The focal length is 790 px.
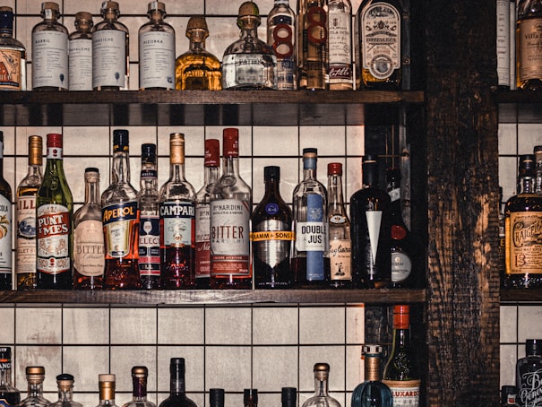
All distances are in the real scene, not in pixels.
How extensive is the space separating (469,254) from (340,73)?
50 cm

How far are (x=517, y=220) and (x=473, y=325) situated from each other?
0.94 feet

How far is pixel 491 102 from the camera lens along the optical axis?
1.75 metres

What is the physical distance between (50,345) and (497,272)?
3.71 feet

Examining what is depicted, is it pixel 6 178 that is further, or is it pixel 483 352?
pixel 6 178

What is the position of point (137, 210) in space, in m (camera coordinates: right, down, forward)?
(-0.31, 0.02, 1.81)

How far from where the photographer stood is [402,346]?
6.23ft

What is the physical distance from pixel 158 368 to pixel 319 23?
96cm

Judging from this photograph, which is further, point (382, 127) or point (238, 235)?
point (382, 127)

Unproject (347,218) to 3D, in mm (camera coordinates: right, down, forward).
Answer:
(185, 37, 1946)

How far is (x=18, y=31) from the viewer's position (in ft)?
6.86

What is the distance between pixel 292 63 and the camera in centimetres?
189

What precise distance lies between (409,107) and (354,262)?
38 centimetres

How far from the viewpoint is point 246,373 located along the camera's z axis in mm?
2065

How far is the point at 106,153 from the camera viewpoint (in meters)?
2.08

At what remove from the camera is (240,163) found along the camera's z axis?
2.10 metres

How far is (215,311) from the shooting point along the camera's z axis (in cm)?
208

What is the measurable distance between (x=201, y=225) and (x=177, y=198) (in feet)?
0.33

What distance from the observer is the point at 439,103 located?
1745 millimetres

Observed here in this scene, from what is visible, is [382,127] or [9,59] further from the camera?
[382,127]

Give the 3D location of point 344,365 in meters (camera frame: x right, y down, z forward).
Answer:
(0.19, 0.43, 2.09)
